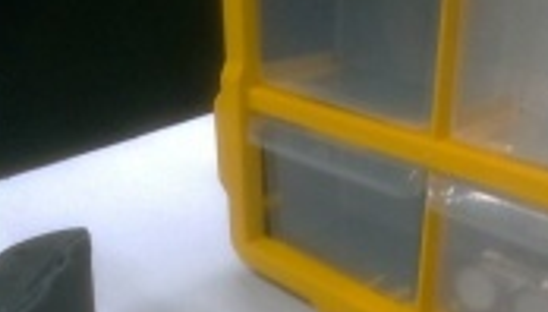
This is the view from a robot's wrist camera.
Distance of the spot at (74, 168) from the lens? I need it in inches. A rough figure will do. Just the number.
23
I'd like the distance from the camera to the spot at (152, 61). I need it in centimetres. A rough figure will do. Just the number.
65
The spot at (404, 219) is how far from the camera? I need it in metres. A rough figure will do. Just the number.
0.33
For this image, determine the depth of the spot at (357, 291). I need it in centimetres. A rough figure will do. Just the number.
36
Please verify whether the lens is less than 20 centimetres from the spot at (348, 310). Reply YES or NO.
NO
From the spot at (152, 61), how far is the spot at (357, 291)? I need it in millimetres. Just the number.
364
